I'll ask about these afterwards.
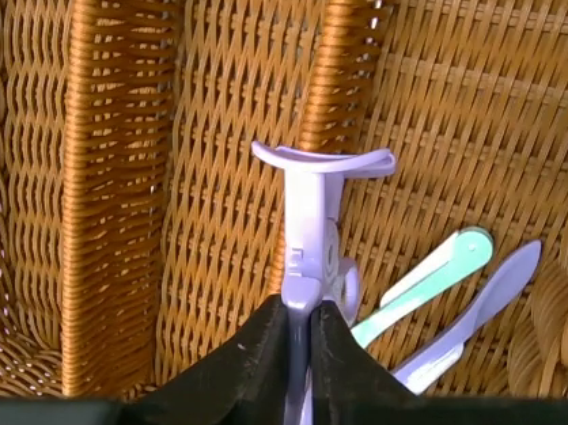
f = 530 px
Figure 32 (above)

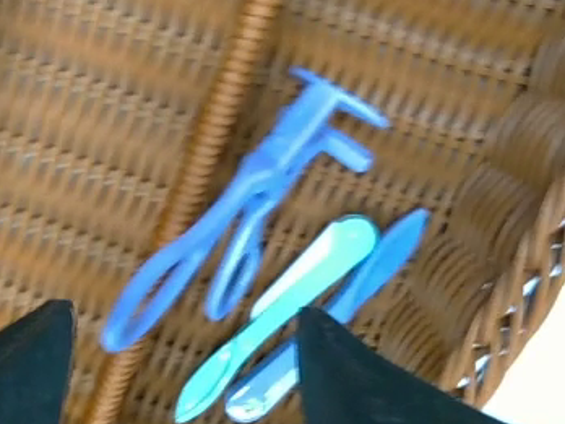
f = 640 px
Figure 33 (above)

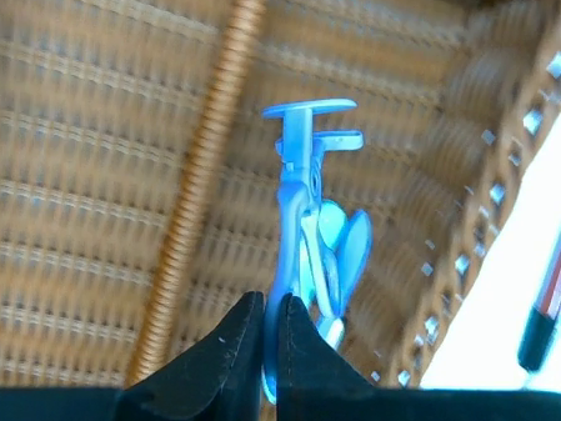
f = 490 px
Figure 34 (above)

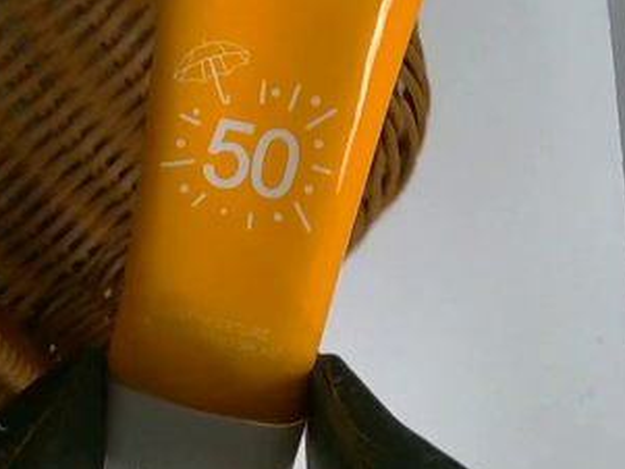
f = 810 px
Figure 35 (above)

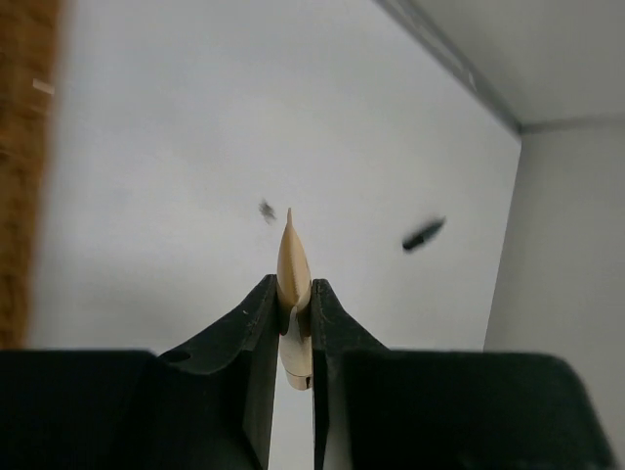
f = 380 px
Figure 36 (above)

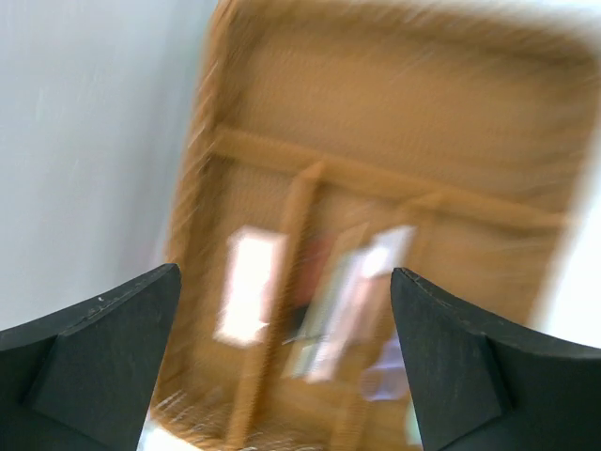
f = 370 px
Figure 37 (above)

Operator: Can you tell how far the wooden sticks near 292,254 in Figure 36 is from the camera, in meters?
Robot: 0.128
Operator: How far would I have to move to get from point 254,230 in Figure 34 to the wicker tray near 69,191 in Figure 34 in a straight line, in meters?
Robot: 0.076
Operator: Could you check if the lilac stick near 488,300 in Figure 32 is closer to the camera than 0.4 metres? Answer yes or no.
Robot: Yes
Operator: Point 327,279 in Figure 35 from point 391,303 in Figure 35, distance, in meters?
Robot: 0.216
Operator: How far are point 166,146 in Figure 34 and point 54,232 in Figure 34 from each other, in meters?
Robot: 0.058
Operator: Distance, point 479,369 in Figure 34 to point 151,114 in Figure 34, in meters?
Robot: 0.223
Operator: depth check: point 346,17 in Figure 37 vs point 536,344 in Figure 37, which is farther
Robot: point 346,17 in Figure 37
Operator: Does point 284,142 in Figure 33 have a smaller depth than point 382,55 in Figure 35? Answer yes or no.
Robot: No
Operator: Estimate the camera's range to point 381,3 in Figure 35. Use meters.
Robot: 0.117
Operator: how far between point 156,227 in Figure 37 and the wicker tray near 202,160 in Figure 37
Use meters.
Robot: 0.089
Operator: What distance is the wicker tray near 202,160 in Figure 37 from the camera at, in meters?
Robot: 0.344
